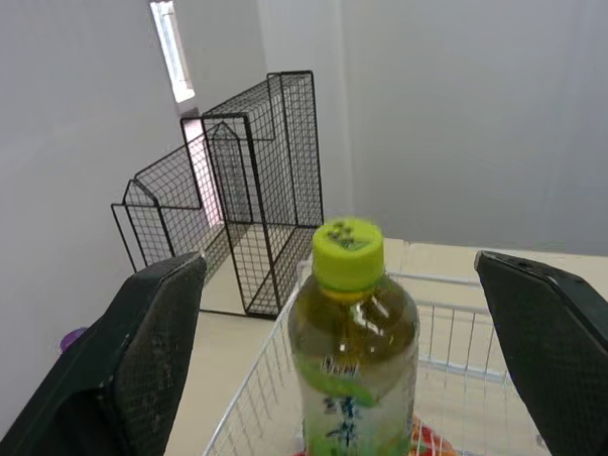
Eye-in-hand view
From the camera's point of view, is the point at <241, 304> or the point at <354, 309> farther away?
=> The point at <241, 304> is the more distant one.
Is the separation between the point at <549, 312> and the camera under 15 cm? (Y/N)
=> Y
Range to the point at <359, 424>? Roughly is fine.
=> 18 cm from the camera.
How far away from the viewer does the point at <159, 98> sit? Roughly is fine.
=> Close to 82 cm.
How long would a straight line from the point at <354, 309> to the point at <183, 24> be? Roughly is fine.
=> roughly 85 cm
Could you estimate how far the point at <183, 24> is from the camera? Roughly is fine.
=> Its depth is about 83 cm.
